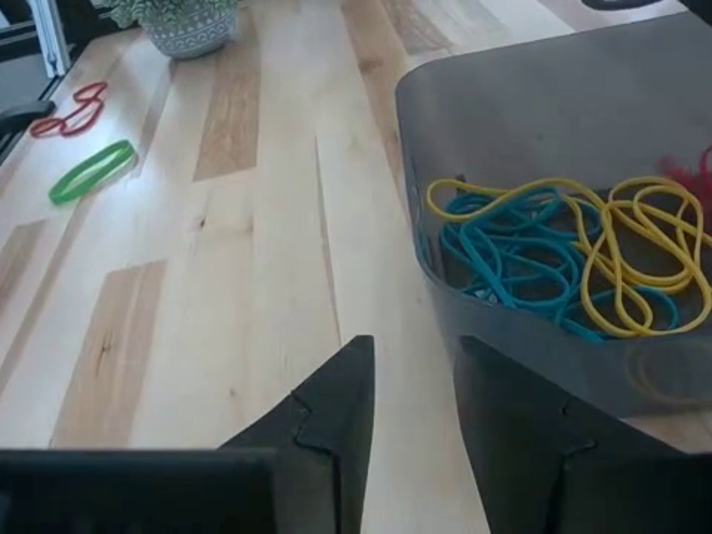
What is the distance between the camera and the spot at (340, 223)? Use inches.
10.9 in

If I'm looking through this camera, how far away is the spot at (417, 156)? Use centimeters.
22.3 cm

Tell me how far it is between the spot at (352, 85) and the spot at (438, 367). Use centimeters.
27.4 cm

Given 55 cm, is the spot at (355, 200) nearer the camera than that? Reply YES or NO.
YES

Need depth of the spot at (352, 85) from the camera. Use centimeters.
39.4 cm

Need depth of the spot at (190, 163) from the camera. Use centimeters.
35.8 cm

